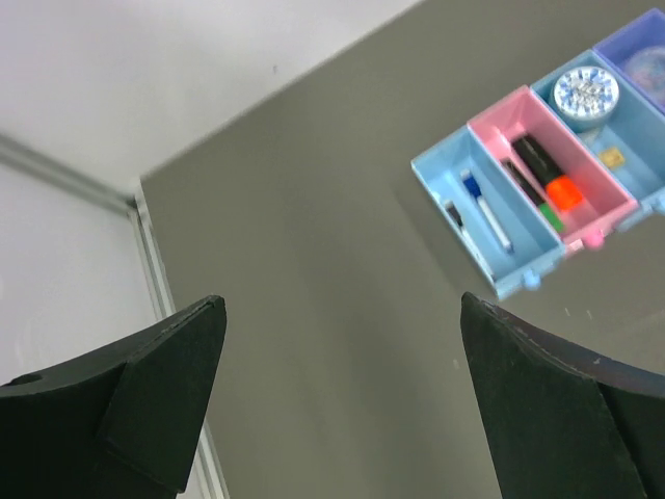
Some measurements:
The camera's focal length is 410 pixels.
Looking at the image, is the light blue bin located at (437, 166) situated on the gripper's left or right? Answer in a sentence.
For the light blue bin located at (437, 166), it's right.
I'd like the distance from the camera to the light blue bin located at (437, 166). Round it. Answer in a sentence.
The camera is 49 centimetres from the light blue bin located at (437, 166).
